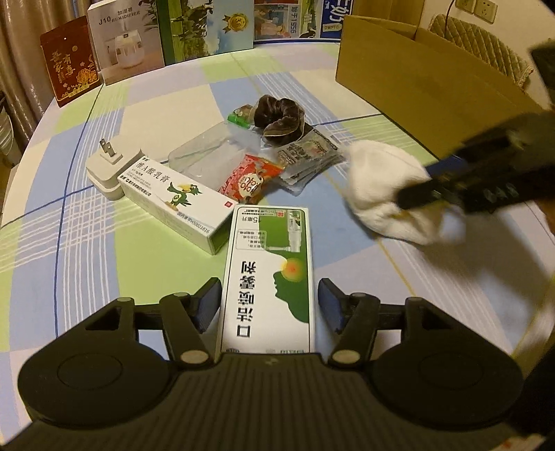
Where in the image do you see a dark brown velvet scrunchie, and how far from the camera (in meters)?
(281, 117), 0.277 meters

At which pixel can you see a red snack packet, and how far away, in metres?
(250,180), 0.228 metres

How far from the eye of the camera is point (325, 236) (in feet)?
0.720

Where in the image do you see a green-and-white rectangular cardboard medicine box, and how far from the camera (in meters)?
(269, 277), 0.161 meters

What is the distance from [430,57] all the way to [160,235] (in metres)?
0.359

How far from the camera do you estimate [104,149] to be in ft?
0.746

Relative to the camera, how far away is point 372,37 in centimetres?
28.8

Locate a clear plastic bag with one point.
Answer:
(205, 156)

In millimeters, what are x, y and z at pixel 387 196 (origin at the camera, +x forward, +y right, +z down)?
(183, 89, -18)

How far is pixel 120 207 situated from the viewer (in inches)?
9.11

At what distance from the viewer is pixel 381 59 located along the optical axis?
0.967 feet

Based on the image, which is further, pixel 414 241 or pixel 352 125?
pixel 352 125

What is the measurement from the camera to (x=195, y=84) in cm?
38.7

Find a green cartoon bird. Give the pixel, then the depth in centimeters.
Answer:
(177, 201), 20.3 centimeters

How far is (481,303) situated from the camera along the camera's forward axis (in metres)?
0.174

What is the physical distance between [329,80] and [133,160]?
35.8 centimetres

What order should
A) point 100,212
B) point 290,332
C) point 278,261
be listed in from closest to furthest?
point 290,332 < point 278,261 < point 100,212

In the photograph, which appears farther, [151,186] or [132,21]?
[132,21]

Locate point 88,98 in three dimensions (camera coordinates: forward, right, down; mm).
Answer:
(380, -363, -241)

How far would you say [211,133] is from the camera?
30.2cm

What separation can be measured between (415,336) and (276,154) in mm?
216

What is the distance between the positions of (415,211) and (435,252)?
0.214 feet

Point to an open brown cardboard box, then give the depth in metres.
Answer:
(416, 86), 0.269 metres
